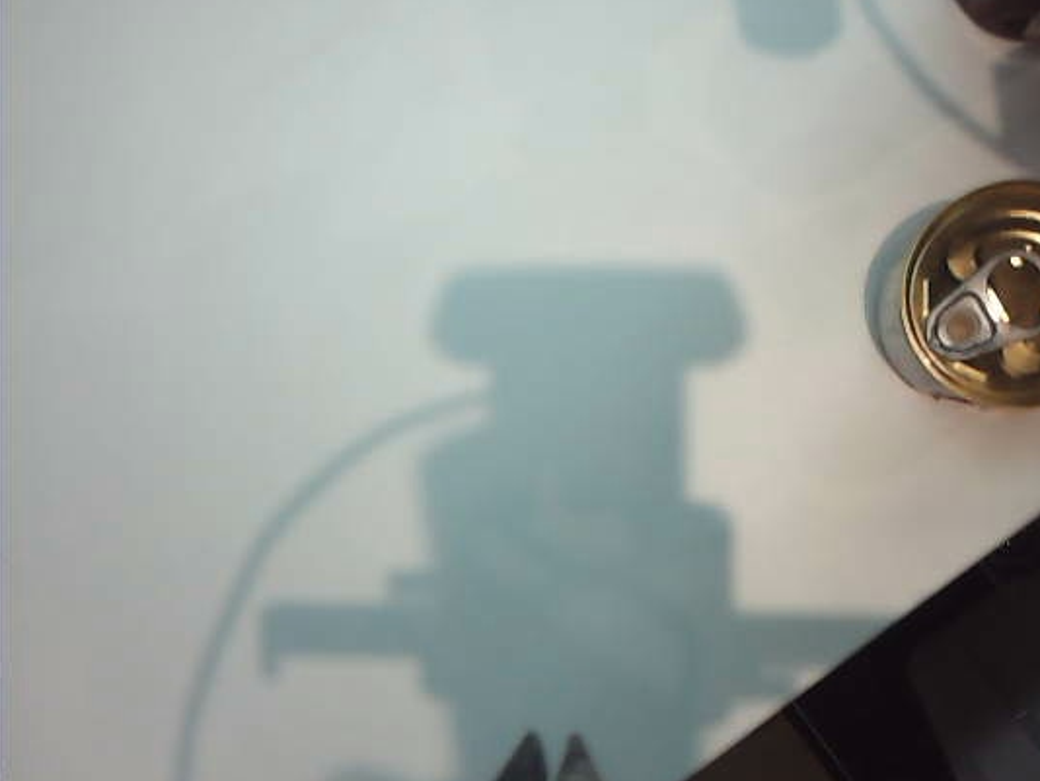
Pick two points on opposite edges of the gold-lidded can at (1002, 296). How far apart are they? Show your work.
Physical span ≈ 5.3 cm
Edge pixels: (1002, 182), (1002, 406)
Apparent span = 406 - 182 = 224 px
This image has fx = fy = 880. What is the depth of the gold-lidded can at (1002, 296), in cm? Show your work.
Depth = focal length × physical span / apparent span = 880 × 5.3 / 224 = 20.8 cm
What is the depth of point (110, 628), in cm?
27.4
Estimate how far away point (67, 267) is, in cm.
27.2
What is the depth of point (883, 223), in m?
0.25
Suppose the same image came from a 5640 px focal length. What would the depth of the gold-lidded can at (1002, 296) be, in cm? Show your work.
Depth = focal length × physical span / apparent span = 5640 × 5.3 / 224 = 133.4 cm
